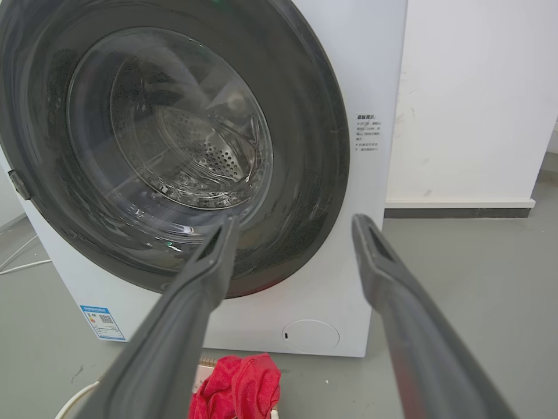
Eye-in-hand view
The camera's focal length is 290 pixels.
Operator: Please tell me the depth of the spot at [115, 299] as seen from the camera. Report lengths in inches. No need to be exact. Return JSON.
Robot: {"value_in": 24}
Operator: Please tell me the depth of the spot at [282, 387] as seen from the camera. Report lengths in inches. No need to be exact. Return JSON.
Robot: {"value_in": 23}
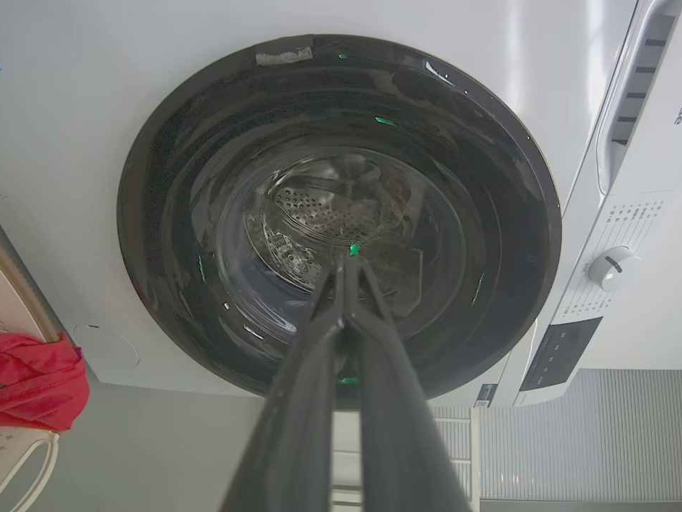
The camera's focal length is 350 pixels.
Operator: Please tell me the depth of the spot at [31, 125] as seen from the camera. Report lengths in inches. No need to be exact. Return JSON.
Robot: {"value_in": 15}
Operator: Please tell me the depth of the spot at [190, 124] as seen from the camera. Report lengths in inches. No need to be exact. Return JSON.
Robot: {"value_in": 13}
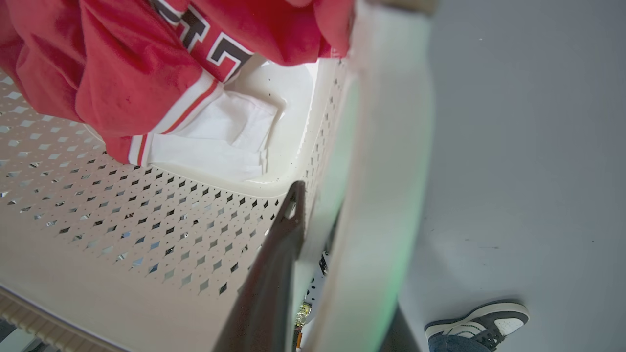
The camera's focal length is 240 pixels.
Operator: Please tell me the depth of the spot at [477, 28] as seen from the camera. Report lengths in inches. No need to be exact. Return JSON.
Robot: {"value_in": 13}
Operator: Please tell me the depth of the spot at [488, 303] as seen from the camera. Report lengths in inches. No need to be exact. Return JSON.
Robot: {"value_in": 23}
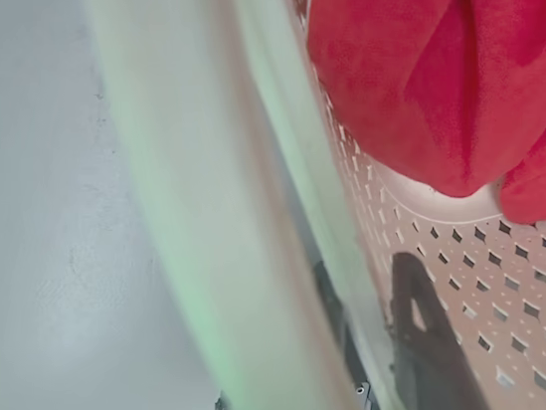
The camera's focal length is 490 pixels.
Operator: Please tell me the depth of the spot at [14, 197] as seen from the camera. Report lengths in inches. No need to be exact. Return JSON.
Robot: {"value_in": 18}
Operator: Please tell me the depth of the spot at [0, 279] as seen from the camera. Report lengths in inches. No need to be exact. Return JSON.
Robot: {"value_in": 19}
